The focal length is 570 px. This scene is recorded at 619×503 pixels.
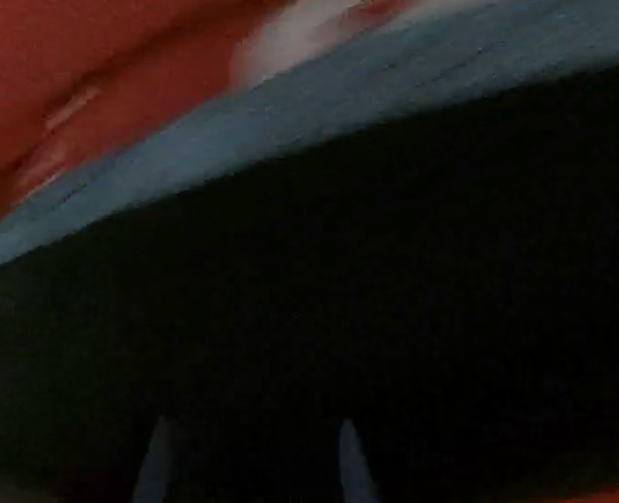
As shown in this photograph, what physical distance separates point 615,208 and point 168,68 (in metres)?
0.236

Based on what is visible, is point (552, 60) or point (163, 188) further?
point (163, 188)

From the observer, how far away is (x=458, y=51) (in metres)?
0.187

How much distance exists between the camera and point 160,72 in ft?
0.978

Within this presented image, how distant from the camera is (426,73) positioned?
7.56 inches

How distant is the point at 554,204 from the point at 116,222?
0.202 m

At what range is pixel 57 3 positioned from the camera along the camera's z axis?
0.221 meters

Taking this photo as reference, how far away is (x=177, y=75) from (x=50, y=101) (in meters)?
0.092

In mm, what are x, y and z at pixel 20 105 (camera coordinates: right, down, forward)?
(-175, -93, 309)

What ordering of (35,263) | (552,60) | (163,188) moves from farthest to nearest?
(35,263) > (163,188) > (552,60)

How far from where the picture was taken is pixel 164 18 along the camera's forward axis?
0.786 ft

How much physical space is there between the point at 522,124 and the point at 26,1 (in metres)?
0.215

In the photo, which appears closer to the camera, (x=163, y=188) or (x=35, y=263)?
(x=163, y=188)

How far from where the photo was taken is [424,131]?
191mm

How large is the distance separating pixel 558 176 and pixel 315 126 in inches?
3.62

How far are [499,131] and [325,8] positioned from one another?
0.109m

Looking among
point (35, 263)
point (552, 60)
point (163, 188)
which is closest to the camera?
point (552, 60)

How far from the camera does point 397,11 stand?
8.77 inches

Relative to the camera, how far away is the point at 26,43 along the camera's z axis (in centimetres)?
24.8

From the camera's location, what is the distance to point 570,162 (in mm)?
165

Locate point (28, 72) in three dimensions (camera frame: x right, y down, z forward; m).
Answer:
(-0.152, -0.101, 0.274)

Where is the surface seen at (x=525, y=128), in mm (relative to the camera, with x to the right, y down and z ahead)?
(71, -41, 174)

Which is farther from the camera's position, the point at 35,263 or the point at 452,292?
the point at 35,263
